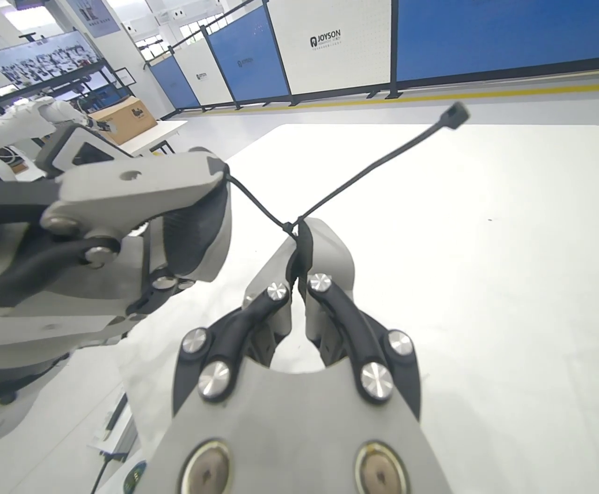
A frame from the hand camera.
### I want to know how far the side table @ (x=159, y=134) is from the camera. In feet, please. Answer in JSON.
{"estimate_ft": 4.3}

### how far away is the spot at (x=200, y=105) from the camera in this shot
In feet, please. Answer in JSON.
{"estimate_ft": 12.8}

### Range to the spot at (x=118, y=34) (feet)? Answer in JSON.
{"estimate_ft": 10.7}

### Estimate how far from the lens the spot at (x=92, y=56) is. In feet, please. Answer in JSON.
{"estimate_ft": 9.8}

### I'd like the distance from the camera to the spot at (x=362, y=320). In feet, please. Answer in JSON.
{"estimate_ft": 0.2}

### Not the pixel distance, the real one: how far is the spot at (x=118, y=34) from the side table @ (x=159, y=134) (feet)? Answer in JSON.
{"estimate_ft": 12.5}

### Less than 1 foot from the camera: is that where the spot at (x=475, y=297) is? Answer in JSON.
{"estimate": true}

